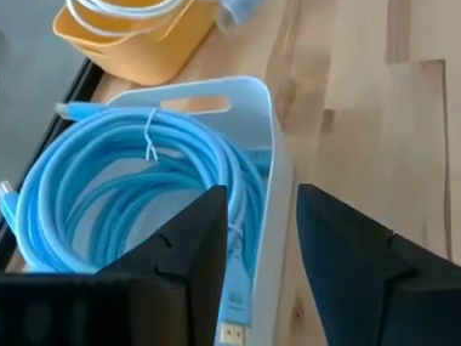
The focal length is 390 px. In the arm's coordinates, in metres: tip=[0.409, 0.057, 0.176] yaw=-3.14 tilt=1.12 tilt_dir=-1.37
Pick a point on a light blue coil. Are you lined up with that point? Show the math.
Light blue coil: at (112, 134)
Where the gripper would land if lowered vertically: (349, 345)
Error right in the image: about -0.117 m
Error up in the image: about 0.116 m
Image right, in the arm's axes = (cos(yaw), sin(yaw)) = (cos(-3.14), sin(-3.14)) = (-1.000, -0.002)
Image up, in the arm's axes = (-sin(yaw), cos(yaw)) = (0.002, -1.000)
Move = error right * image right + error up * image up = -0.117 * (-1.000, -0.002) + 0.116 * (0.002, -1.000) = (0.117, -0.116) m
Target = tip + move = (0.409, 0.057) + (0.117, -0.116) = (0.526, -0.059) m
Length of the move = sqrt(0.117^2 + (-0.116)^2) = 0.165 m
Lined up (within 0.02 m)? 0.165 >= 0.02, so no
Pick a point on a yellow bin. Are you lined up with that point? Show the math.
Yellow bin: at (143, 56)
Where the gripper would land if lowered vertically: (349, 345)
Error right in the image: about -0.134 m
Error up in the image: about 0.251 m
Image right, in the arm's axes = (cos(yaw), sin(yaw)) = (cos(-3.14), sin(-3.14)) = (-1.000, -0.002)
Image up, in the arm's axes = (-sin(yaw), cos(yaw)) = (0.002, -1.000)
Move = error right * image right + error up * image up = -0.134 * (-1.000, -0.002) + 0.251 * (0.002, -1.000) = (0.135, -0.251) m
Target = tip + move = (0.409, 0.057) + (0.135, -0.251) = (0.544, -0.194) m
Length of the move = sqrt(0.135^2 + (-0.251)^2) = 0.285 m
Lined up (within 0.02 m)? 0.285 >= 0.02, so no
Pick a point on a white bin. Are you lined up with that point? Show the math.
White bin: at (246, 122)
Where the gripper would land if lowered vertically: (349, 345)
Error right in the image: about -0.038 m
Error up in the image: about 0.143 m
Image right, in the arm's axes = (cos(yaw), sin(yaw)) = (cos(-3.14), sin(-3.14)) = (-1.000, -0.002)
Image up, in the arm's axes = (-sin(yaw), cos(yaw)) = (0.002, -1.000)
Move = error right * image right + error up * image up = -0.038 * (-1.000, -0.002) + 0.143 * (0.002, -1.000) = (0.038, -0.143) m
Target = tip + move = (0.409, 0.057) + (0.038, -0.143) = (0.447, -0.086) m
Length of the move = sqrt(0.038^2 + (-0.143)^2) = 0.148 m
Lined up (within 0.02 m)? 0.148 >= 0.02, so no
